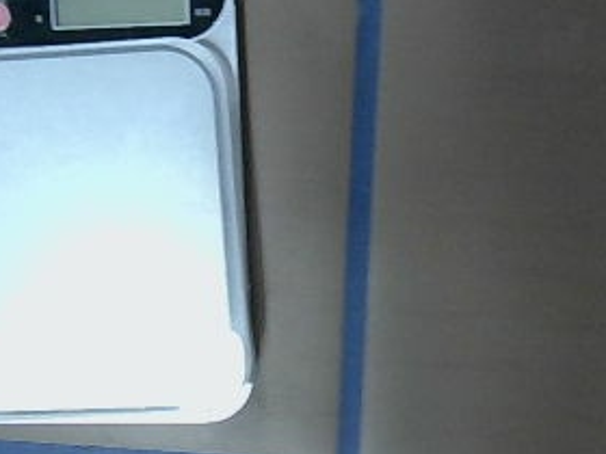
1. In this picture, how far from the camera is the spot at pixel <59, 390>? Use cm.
39.0 cm
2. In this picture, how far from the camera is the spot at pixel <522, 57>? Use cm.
41.9 cm
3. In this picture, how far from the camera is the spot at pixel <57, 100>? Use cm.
38.6 cm
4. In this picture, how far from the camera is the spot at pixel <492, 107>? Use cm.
42.0 cm
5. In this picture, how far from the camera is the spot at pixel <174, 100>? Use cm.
38.4 cm
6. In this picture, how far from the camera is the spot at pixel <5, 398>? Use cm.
39.1 cm
